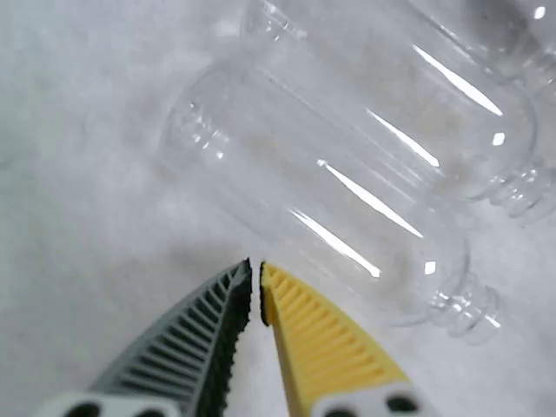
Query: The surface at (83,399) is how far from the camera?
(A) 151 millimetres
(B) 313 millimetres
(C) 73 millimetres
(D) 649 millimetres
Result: (C) 73 millimetres
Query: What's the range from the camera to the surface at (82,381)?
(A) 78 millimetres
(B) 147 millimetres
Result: (B) 147 millimetres
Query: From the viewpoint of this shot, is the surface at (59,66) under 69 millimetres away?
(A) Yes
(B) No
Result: (B) No
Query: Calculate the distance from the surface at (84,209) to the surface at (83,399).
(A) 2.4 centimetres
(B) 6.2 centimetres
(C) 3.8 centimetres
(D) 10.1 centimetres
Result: (D) 10.1 centimetres
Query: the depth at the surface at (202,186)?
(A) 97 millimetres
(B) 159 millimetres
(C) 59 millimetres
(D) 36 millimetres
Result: (B) 159 millimetres
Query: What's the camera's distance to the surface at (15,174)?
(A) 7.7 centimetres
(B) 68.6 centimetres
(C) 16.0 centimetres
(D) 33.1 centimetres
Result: (C) 16.0 centimetres
